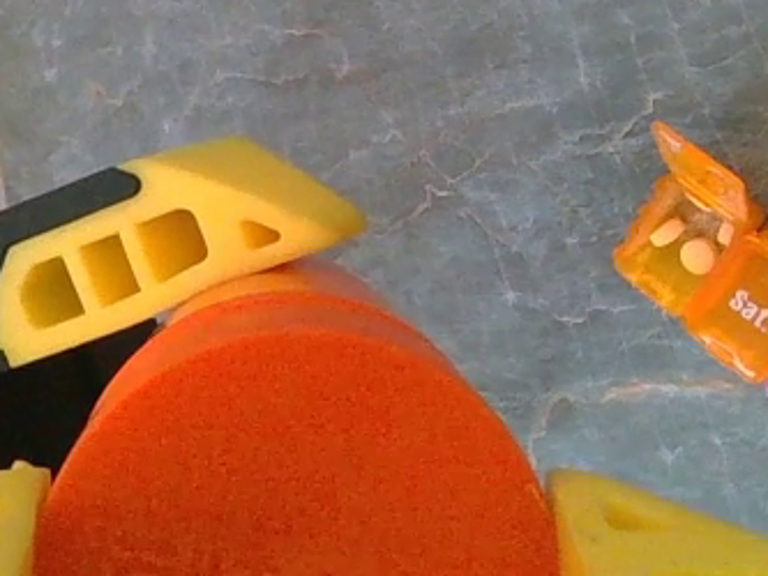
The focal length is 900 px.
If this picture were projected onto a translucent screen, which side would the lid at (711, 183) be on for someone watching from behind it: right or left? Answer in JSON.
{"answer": "left"}
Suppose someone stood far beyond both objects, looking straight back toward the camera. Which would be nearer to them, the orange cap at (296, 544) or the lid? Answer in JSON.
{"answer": "the lid"}
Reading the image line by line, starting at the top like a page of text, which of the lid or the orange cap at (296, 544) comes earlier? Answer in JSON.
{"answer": "the lid"}
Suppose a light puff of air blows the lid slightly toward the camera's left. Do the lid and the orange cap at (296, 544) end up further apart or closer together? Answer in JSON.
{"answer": "closer together"}
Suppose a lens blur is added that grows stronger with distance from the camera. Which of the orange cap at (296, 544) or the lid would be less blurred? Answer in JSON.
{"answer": "the orange cap"}
